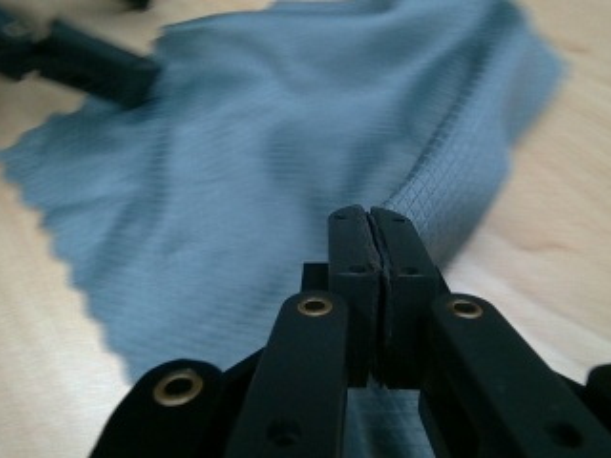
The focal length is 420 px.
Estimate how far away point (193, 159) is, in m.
0.16
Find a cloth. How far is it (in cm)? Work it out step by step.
Location: (331, 105)
Opposite edges: (66, 261), (534, 35)
Span in pixels = sqrt((534 - 66)**2 + (261 - 35)**2) = 520 px
Actual span ~ 21.1 cm
Depth = focal length * actual span / span in pixels = 420 * 21.1 / 520 = 17.0 cm
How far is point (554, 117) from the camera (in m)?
0.18
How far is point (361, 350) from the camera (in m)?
0.08
